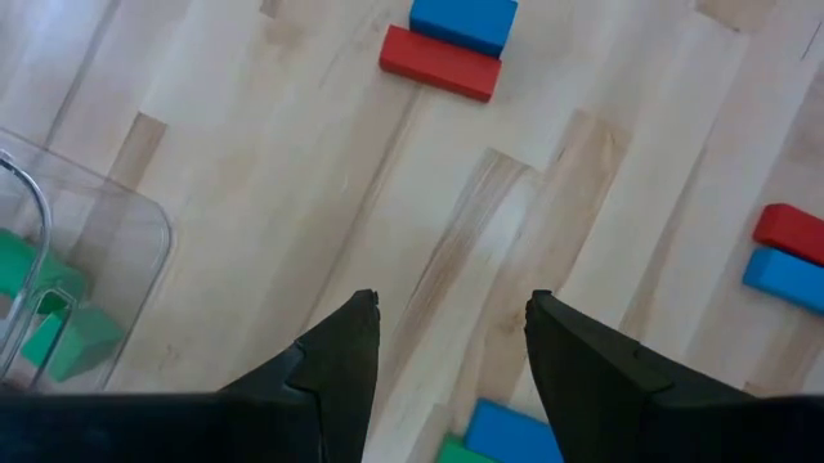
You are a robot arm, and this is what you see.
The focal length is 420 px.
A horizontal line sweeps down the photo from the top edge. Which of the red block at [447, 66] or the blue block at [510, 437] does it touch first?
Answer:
the red block
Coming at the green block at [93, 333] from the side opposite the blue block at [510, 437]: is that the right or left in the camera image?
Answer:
left
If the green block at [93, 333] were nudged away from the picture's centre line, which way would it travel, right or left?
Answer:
left
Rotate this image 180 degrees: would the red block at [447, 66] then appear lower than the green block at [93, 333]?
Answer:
yes
